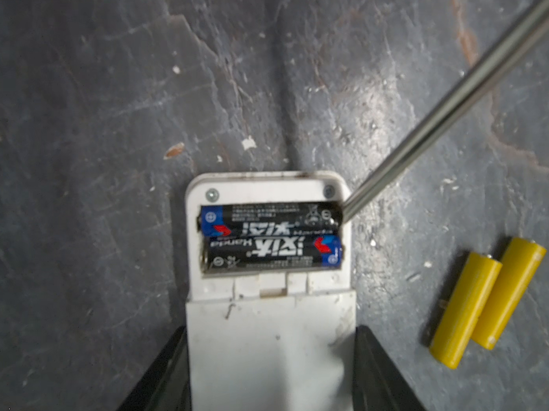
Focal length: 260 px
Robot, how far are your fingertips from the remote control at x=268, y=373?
approx. 0.4 in
